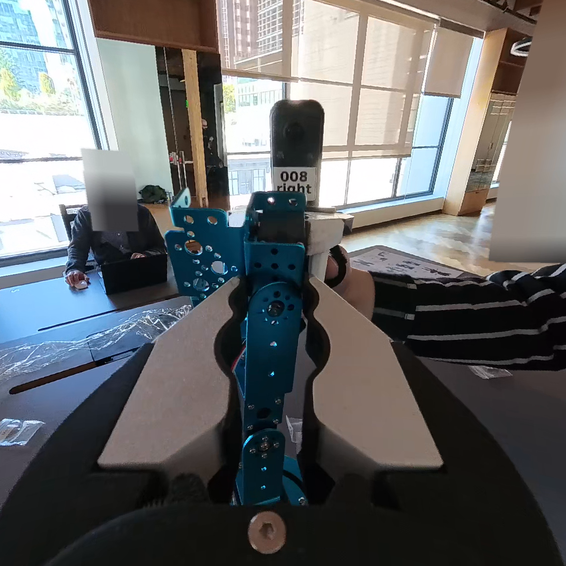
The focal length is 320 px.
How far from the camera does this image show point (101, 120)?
277.9cm

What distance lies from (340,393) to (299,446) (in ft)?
1.20

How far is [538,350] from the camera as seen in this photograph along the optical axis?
32.8 centimetres

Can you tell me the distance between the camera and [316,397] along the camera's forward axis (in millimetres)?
75

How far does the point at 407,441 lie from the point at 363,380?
18 millimetres

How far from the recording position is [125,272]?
1.60m

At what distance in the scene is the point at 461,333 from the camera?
0.33 meters

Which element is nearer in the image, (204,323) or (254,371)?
(204,323)

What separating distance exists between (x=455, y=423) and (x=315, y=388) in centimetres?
3.1

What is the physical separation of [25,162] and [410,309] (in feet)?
11.72

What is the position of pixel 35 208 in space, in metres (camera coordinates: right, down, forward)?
(-2.249, -0.648, 2.960)

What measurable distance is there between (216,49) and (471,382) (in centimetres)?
326.7

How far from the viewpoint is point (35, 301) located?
159.0 cm

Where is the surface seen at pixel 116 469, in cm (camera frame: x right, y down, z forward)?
(-3.3, 3.7, 6.0)

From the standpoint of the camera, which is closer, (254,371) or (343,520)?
(343,520)

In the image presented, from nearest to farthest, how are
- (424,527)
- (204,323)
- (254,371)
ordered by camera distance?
(424,527) → (204,323) → (254,371)

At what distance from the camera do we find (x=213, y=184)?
3.19 meters

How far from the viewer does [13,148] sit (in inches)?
108.41

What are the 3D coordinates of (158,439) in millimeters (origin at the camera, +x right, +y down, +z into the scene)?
(-26, 33, 65)

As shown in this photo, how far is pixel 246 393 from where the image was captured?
0.16 metres

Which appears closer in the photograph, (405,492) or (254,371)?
(405,492)

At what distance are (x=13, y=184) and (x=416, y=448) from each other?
12.192ft

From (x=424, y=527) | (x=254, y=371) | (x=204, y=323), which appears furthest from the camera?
(x=254, y=371)
